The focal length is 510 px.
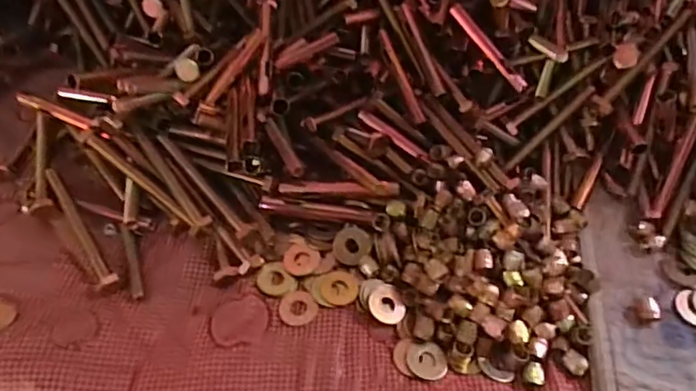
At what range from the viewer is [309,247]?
0.351m

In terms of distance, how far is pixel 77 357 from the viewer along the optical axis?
0.955ft

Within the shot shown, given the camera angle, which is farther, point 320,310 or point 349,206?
point 349,206

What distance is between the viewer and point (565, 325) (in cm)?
31.8

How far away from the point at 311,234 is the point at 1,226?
213mm

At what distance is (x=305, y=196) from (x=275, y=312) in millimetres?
84

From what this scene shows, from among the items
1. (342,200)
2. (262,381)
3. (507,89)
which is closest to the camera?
(262,381)

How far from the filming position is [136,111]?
0.365 metres

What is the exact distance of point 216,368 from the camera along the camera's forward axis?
0.296 meters

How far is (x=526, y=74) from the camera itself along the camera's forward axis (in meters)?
0.422

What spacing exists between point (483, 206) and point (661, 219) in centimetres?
13.5

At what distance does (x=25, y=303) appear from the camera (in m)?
0.307

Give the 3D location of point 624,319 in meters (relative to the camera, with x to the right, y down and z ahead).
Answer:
(0.175, 0.079, 0.324)

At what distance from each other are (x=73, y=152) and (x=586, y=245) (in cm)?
38.8

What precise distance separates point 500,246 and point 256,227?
158 millimetres

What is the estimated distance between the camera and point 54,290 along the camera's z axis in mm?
318

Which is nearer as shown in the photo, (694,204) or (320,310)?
(320,310)

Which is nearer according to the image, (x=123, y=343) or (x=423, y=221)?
(x=123, y=343)

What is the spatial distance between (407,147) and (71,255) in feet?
0.799

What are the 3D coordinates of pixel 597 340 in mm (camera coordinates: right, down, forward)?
(153, 89, 315)

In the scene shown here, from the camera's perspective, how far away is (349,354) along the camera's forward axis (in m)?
0.304

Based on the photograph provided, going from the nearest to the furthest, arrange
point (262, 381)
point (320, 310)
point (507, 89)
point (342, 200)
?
point (262, 381)
point (320, 310)
point (342, 200)
point (507, 89)

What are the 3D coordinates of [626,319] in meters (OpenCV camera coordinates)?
(0.176, 0.079, 0.324)
